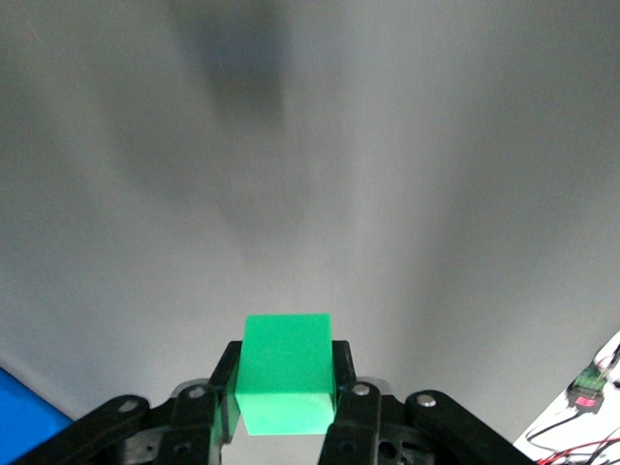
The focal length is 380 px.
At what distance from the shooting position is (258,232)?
0.880ft

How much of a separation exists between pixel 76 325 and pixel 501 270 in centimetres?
37.5

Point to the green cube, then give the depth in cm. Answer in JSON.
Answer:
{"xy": [288, 334], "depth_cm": 14.7}

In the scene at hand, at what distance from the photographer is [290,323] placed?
151 mm

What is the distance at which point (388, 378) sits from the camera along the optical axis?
41.7 cm

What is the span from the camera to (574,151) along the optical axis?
8.93 inches

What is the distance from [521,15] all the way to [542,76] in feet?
0.116

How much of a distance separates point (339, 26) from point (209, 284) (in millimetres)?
211

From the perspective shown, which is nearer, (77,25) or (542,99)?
(77,25)

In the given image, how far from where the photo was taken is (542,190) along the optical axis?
24.6cm

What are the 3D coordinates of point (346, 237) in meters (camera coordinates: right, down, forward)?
(0.024, 0.001, 0.273)

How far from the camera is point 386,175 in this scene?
0.237 m

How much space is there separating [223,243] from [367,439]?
0.207 metres

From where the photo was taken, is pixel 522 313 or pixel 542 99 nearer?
pixel 542 99

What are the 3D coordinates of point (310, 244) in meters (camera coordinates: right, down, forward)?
(-0.002, 0.006, 0.277)

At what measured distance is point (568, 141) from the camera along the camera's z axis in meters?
0.223

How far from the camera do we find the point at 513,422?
0.507 m

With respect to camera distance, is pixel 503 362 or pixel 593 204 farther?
pixel 503 362
